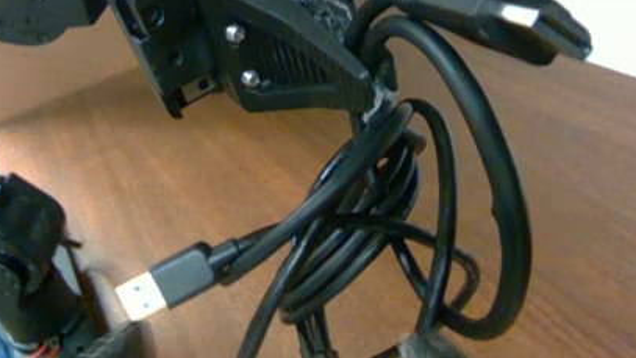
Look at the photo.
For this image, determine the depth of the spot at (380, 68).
Looking through the camera, the spot at (380, 68) is about 16.7 cm away.

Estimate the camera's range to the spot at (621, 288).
Along the camera's viewing axis, the spot at (621, 288) is 45.8 cm out.

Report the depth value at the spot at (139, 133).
The image puts the spot at (139, 133) at a depth of 76.2 cm.

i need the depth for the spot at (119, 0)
The estimated depth of the spot at (119, 0) from the camera is 18.4 cm.

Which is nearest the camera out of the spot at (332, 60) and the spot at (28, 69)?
Between the spot at (332, 60) and the spot at (28, 69), the one that comes first in depth is the spot at (332, 60).

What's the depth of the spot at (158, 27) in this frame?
From the viewpoint of this photo, the spot at (158, 27) is 18.8 cm away.

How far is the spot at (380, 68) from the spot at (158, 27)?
A straight line from the spot at (380, 68) to the spot at (158, 27) would be 8.7 cm long.

